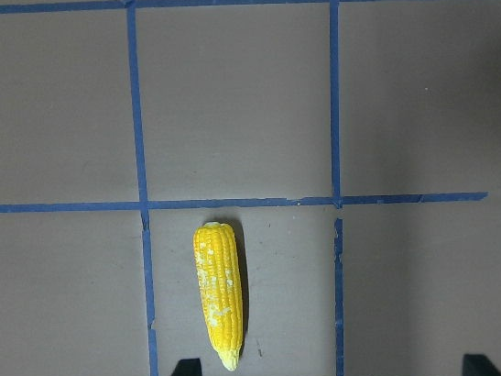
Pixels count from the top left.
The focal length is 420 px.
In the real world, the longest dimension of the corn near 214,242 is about 19 centimeters.
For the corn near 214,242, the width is 5 centimeters.
